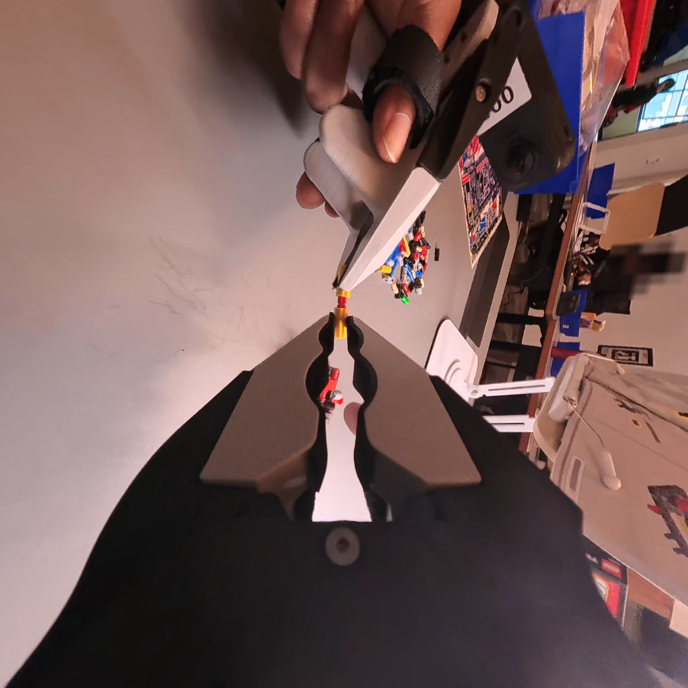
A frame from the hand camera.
| measured distance the red axle seen at column 343, row 300 to point column 121, row 207 | 11.0 centimetres |
| the printed instruction sheet seen at column 480, row 201 observed depth | 45.3 centimetres |
| the red axle seen at column 343, row 300 depth value | 15.0 centimetres |
| point column 121, row 207 or point column 263, row 497 in front | point column 263, row 497 |
| point column 182, row 635 observed depth | 4.0 centimetres |
